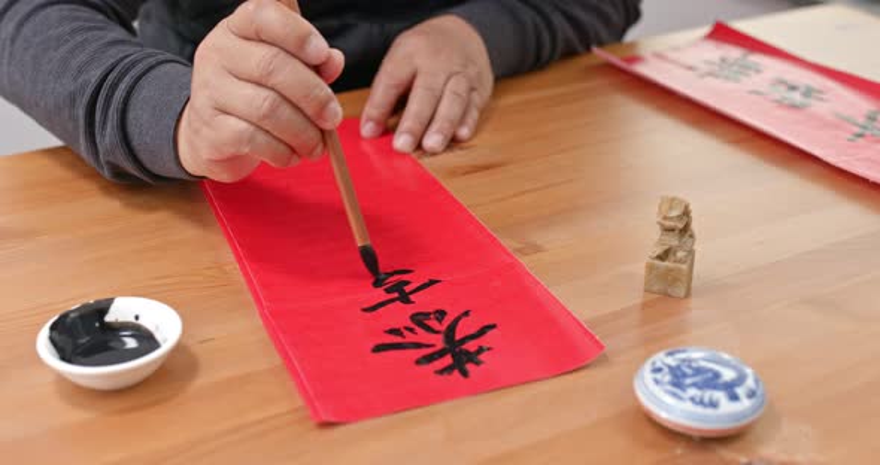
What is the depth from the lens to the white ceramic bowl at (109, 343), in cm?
64.3
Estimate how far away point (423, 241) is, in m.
0.750
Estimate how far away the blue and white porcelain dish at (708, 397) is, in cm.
58.9
